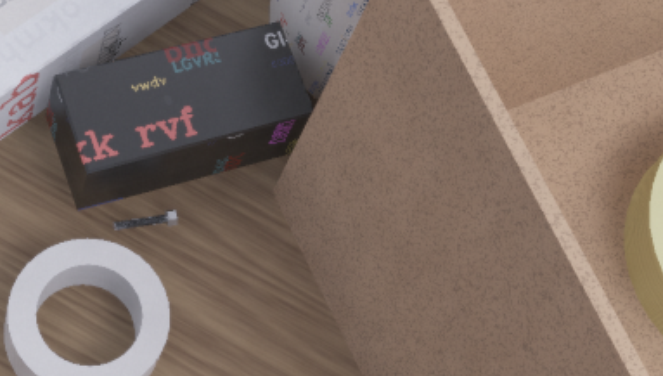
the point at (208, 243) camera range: 60.4 centimeters
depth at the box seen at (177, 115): 58.2 centimeters
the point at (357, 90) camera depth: 51.9 centimeters
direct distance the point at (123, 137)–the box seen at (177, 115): 1.9 centimeters
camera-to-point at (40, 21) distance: 57.7 centimeters
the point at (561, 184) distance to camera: 63.6 centimeters
